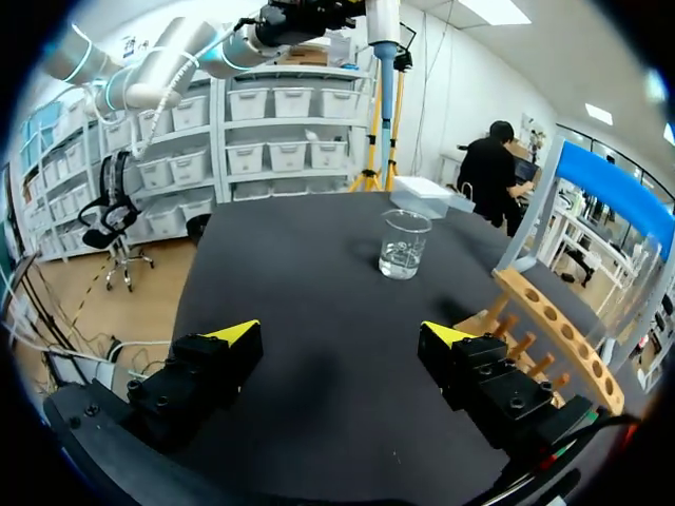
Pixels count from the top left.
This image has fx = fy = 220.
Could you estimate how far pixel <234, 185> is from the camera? 1.74 m
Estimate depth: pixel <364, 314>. 0.25 m
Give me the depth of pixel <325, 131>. 1.86 m
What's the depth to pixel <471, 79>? 1.98 m
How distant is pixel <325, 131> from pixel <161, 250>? 1.84 m
